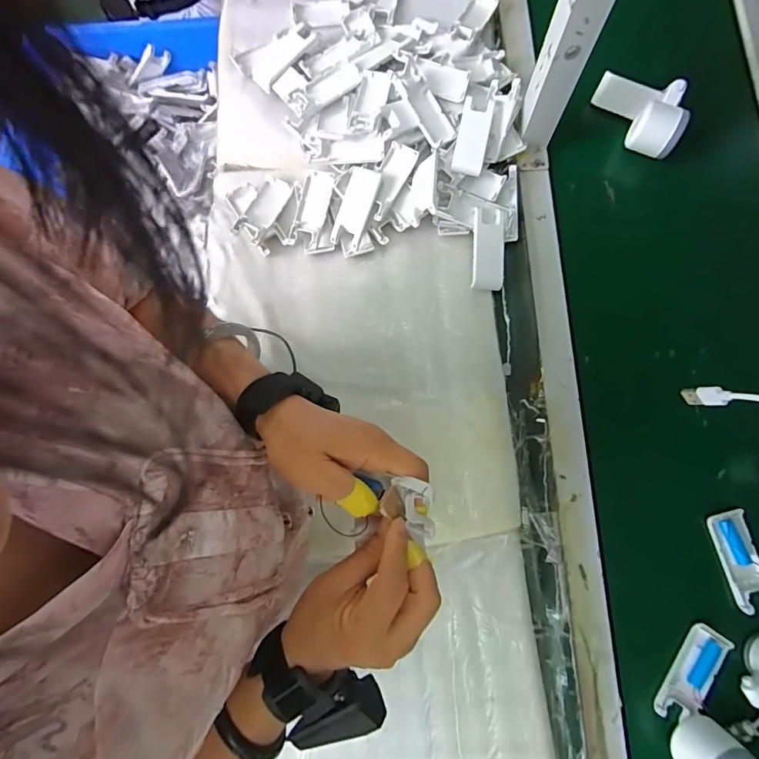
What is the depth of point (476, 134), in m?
0.57
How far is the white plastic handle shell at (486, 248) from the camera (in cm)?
55.8
